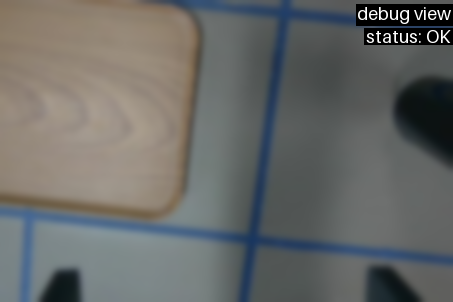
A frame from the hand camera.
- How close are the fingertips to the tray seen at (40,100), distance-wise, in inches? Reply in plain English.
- I'd put it at 14.4 in.
